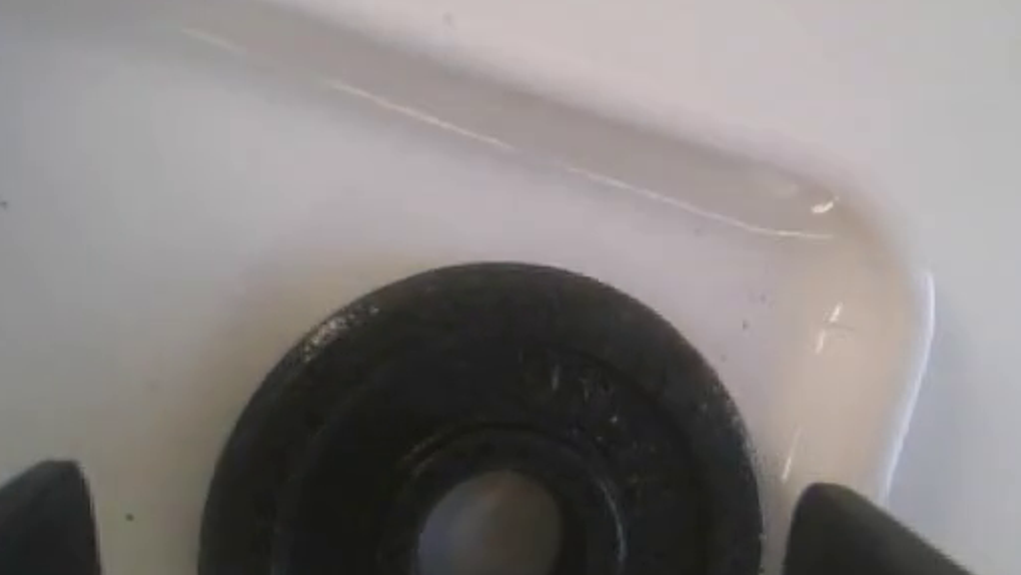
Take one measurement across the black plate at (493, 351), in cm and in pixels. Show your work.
Real span ≈ 9.2 cm
Edges: (199, 549), (759, 549)
Span in the image = 759 - 199 = 560 px
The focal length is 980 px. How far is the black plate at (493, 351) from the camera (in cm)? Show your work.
Distance from the camera = focal length × real span / span in the image = 980 × 9.2 / 560 = 16.1 cm
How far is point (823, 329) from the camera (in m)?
0.183
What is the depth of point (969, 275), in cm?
19.0
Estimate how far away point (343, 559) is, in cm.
15.6
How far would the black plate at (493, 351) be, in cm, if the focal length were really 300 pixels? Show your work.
Distance from the camera = focal length × real span / span in the image = 300 × 9.2 / 560 = 4.9 cm
